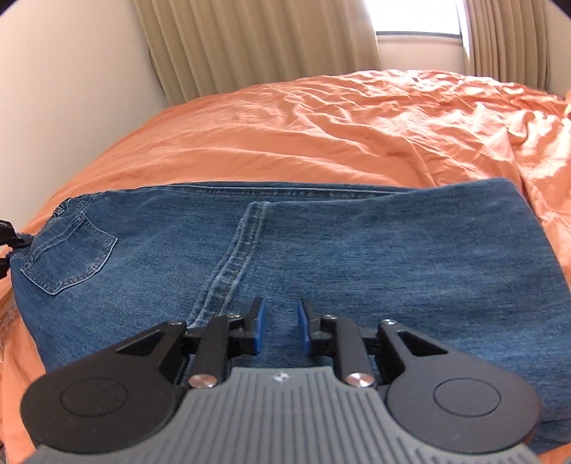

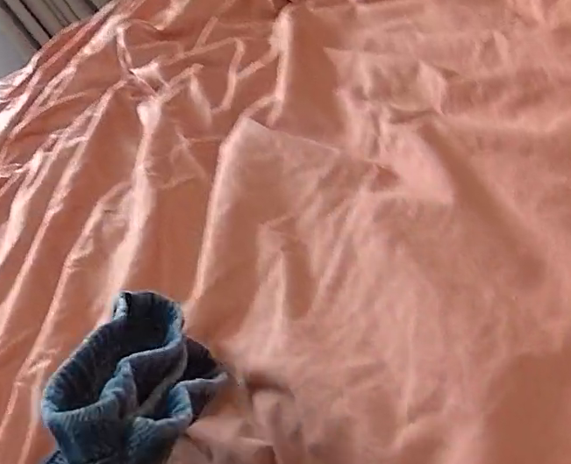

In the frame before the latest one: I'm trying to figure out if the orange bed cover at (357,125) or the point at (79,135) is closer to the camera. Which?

the orange bed cover at (357,125)

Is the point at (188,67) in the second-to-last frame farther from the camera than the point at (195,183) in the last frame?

yes

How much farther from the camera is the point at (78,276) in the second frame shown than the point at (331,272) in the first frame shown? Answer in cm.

26 centimetres

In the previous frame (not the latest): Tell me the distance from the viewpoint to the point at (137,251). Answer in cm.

~24 centimetres

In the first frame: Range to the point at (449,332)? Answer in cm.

~12 centimetres

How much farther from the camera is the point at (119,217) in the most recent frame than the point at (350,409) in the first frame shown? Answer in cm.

44 centimetres

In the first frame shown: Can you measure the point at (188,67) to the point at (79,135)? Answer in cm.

~90 centimetres

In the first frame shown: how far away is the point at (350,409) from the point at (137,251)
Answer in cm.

~25 centimetres

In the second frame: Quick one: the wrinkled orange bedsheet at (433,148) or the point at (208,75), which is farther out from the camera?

the point at (208,75)

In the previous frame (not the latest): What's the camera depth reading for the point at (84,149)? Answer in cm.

~112 centimetres

